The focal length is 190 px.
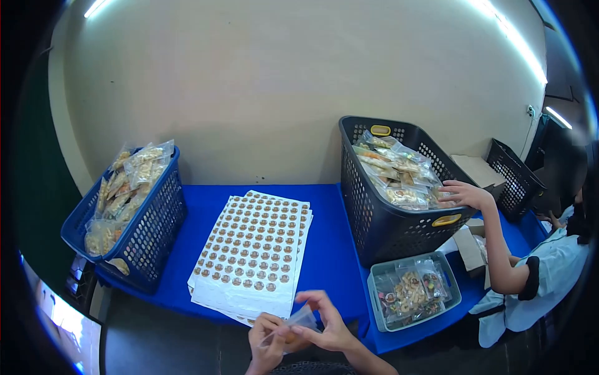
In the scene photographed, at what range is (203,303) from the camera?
45.8 cm

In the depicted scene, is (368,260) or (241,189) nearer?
(368,260)

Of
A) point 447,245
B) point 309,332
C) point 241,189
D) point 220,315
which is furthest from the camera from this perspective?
point 241,189

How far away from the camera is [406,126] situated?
30.11 inches

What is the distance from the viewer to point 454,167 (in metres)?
0.549

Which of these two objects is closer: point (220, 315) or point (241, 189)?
point (220, 315)

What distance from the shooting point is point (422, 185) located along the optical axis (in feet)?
1.842

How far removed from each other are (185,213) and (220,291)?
1.303ft

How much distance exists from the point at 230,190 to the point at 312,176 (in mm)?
414

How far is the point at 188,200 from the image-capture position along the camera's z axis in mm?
811

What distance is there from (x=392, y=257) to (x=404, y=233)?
143 mm

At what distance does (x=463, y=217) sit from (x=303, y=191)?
70.8cm

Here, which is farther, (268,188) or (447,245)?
(268,188)

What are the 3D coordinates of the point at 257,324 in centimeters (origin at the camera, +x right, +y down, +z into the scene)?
(-6.7, 20.3, 21.0)

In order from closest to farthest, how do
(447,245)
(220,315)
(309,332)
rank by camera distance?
(309,332)
(220,315)
(447,245)

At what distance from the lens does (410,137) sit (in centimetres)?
77.4

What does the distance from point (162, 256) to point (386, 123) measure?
3.450ft

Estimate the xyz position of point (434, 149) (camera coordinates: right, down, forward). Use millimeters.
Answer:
(547, -135, 660)

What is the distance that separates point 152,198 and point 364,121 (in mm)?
845

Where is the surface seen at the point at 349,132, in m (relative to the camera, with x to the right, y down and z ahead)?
(0.190, -0.207, 0.783)

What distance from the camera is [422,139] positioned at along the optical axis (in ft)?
2.406

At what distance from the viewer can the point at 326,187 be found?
951 millimetres

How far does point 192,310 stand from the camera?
1.447 ft
